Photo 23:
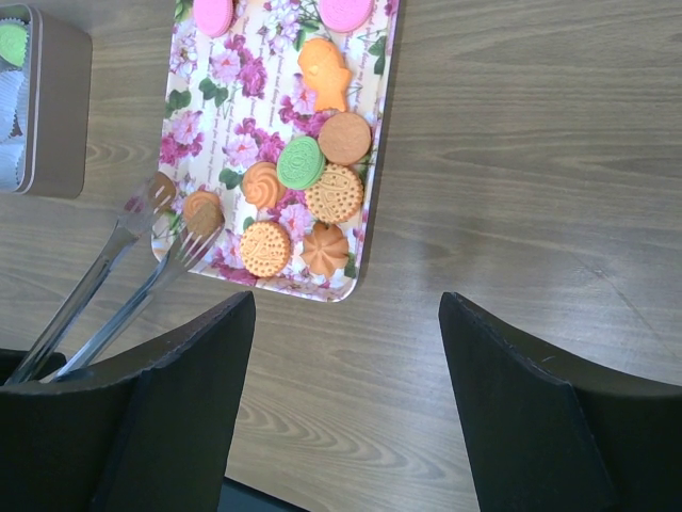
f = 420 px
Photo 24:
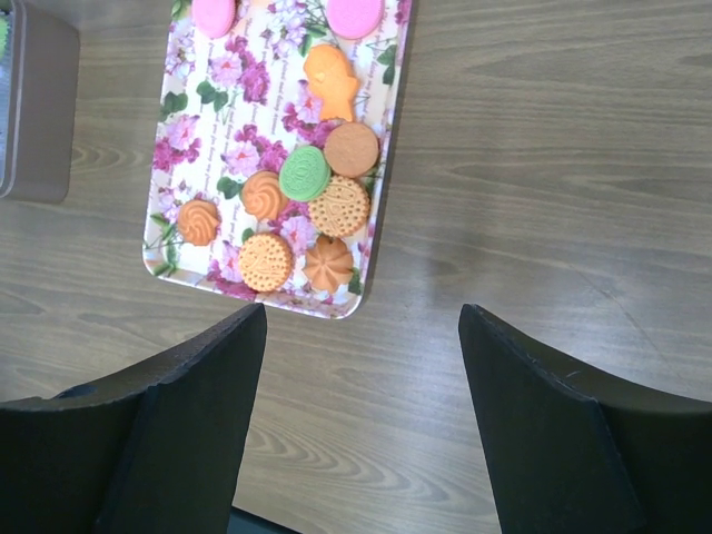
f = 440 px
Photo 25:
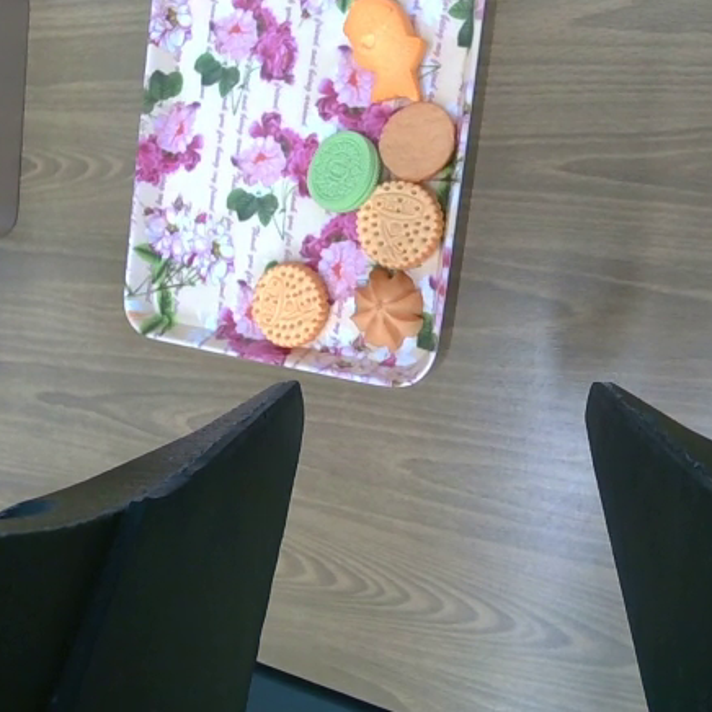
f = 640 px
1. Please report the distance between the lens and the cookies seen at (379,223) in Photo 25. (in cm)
34.2 centimetres
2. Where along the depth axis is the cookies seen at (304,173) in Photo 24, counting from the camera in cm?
33.3 centimetres
